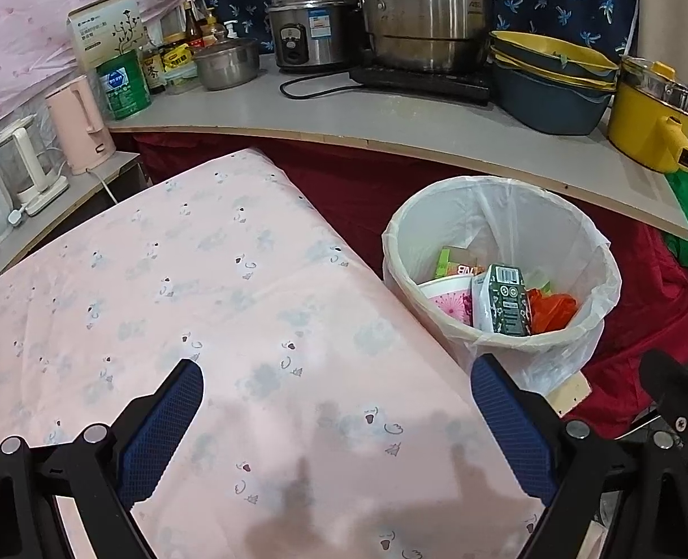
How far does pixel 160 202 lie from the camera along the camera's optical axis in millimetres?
459

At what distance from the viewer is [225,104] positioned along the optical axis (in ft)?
2.176

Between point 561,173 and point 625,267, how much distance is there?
0.844ft

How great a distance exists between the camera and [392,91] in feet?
1.970

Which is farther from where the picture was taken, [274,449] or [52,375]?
[52,375]

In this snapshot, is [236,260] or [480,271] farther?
[480,271]

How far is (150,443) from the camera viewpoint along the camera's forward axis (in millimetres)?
72

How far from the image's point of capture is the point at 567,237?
14.10 inches

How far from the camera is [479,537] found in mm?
162

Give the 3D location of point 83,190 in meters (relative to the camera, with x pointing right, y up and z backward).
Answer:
(-0.597, 0.196, -0.614)

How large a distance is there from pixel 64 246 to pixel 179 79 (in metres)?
0.631

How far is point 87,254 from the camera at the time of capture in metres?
0.398

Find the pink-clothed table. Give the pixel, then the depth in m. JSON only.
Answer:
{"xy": [198, 321], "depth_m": 0.304}

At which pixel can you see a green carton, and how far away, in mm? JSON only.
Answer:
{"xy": [506, 299], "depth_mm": 355}

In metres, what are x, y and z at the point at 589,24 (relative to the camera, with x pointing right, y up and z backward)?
(0.560, 0.555, -0.469)

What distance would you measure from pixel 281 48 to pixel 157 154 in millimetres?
424

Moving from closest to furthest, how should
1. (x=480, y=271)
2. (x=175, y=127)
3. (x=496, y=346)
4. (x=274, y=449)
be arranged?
1. (x=274, y=449)
2. (x=496, y=346)
3. (x=480, y=271)
4. (x=175, y=127)

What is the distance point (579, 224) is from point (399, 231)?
21.9 cm

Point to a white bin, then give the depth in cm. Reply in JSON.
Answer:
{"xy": [452, 208], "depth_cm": 41.7}

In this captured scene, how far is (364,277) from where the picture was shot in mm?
321

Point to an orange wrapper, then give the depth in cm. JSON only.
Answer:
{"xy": [551, 307], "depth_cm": 33.1}
